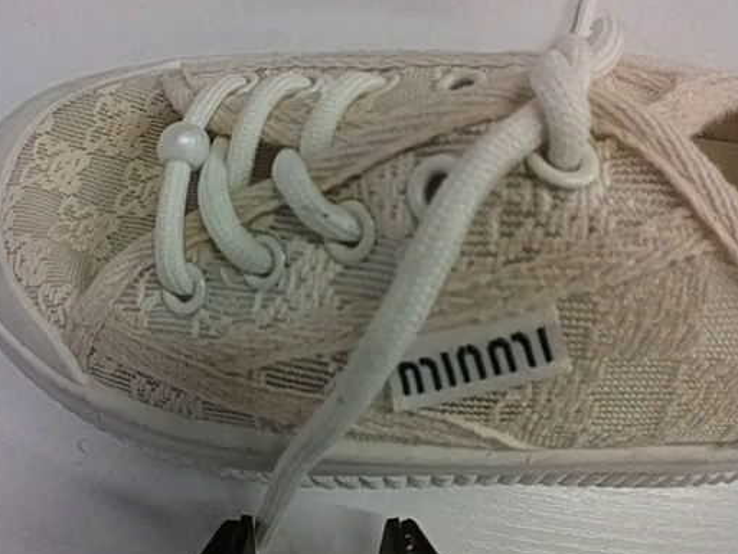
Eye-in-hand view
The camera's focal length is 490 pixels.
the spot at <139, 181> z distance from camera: 4.1 inches
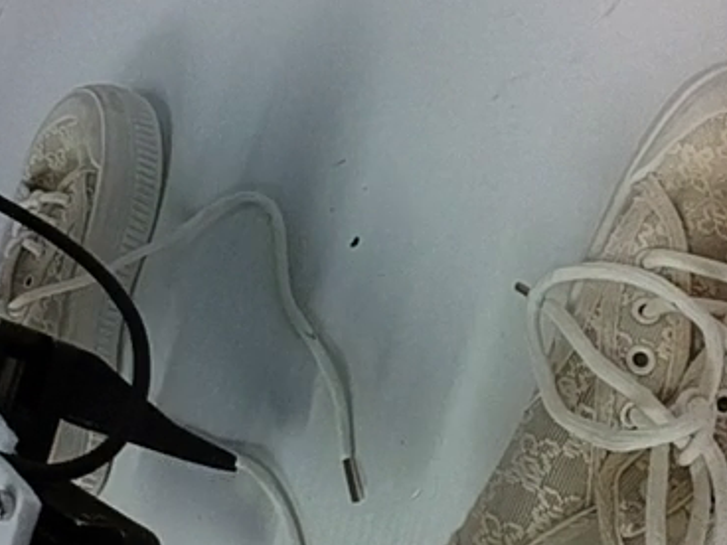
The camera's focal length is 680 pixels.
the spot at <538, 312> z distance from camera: 7.9 inches
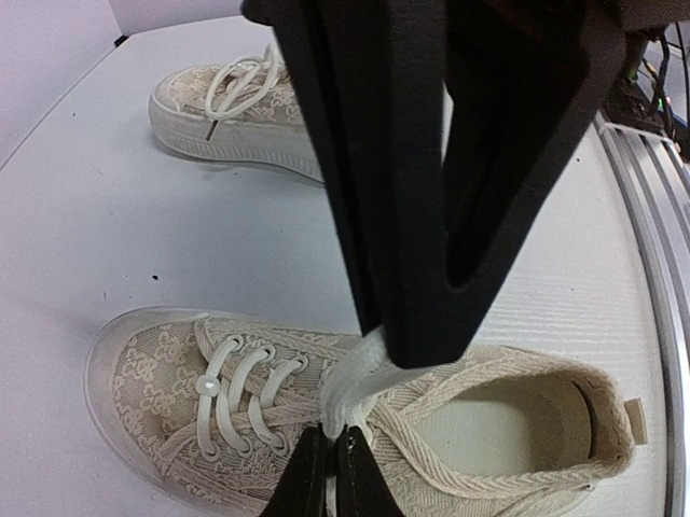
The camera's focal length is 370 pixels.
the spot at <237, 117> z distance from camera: 9.4 inches
